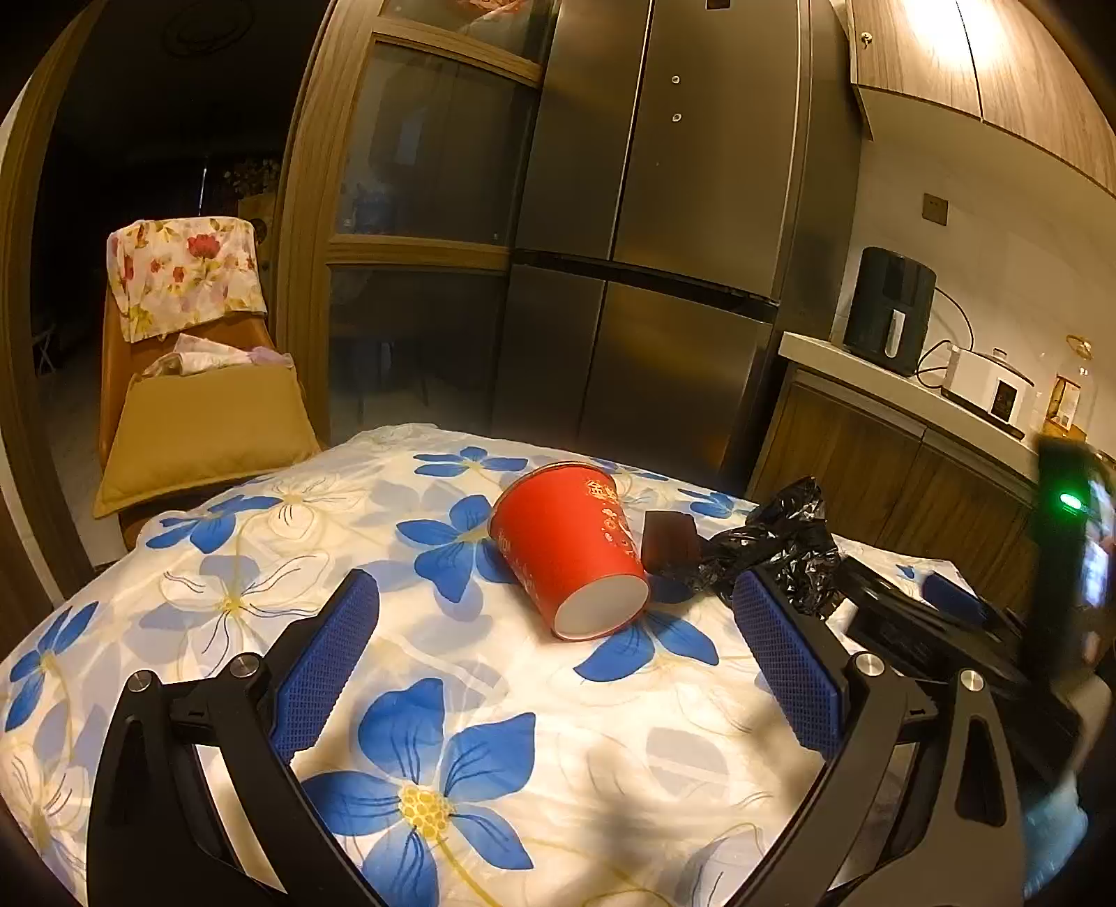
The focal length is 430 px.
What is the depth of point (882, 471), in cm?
65.3
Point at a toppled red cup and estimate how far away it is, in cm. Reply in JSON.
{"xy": [569, 548], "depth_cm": 20.4}
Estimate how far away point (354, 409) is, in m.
1.05
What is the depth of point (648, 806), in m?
0.13
